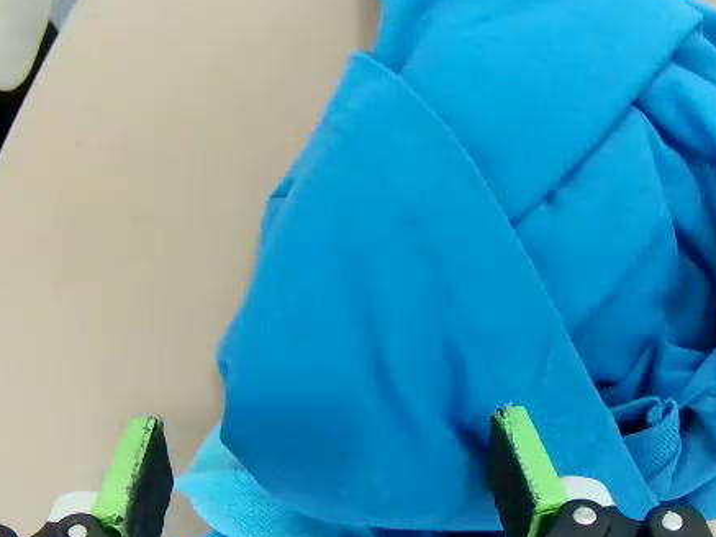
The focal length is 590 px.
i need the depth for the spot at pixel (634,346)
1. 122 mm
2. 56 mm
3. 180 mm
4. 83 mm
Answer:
3. 180 mm
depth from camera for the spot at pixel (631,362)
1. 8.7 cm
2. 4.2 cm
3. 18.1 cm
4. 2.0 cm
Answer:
3. 18.1 cm
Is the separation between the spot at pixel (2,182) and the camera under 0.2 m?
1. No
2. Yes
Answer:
1. No
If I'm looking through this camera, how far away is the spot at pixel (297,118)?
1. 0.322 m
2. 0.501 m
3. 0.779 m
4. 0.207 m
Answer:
1. 0.322 m
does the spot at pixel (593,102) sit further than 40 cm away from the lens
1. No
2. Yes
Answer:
1. No
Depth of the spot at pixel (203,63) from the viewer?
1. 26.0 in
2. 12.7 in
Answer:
2. 12.7 in
